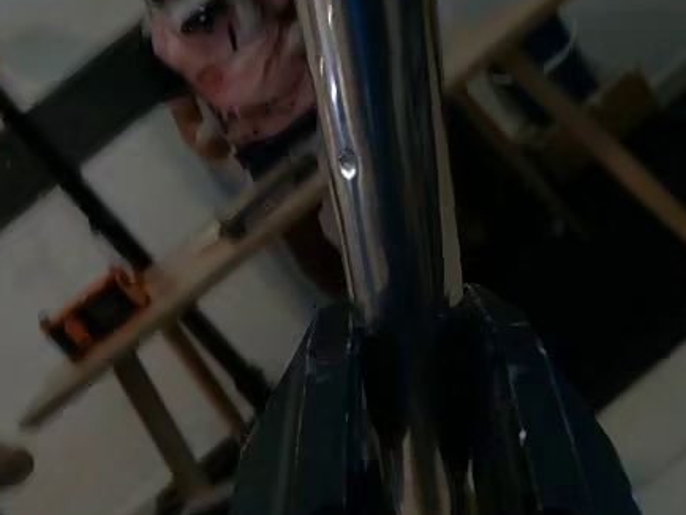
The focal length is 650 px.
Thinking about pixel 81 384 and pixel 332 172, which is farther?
pixel 81 384

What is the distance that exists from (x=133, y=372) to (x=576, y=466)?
1.02 metres

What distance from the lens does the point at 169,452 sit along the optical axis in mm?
1018

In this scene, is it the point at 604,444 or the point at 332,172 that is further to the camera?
the point at 332,172

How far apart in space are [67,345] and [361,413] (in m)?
1.00

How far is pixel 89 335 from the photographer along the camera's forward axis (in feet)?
3.23

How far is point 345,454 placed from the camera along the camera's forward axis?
6.9cm

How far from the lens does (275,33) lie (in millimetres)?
1586

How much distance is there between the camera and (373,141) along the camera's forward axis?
84 millimetres

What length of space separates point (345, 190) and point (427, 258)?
0.58 inches

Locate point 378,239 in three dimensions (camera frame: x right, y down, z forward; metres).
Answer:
(0.005, -0.003, 0.089)

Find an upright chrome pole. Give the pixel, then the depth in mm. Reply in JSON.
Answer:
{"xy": [376, 106], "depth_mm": 82}

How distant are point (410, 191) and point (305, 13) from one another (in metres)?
0.03

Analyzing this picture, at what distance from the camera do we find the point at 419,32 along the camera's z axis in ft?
0.27

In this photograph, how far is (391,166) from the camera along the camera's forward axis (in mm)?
85

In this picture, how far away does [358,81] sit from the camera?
0.08 m

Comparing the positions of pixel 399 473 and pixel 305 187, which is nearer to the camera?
pixel 399 473

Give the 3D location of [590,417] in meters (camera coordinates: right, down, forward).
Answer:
(0.028, 0.018, 0.073)
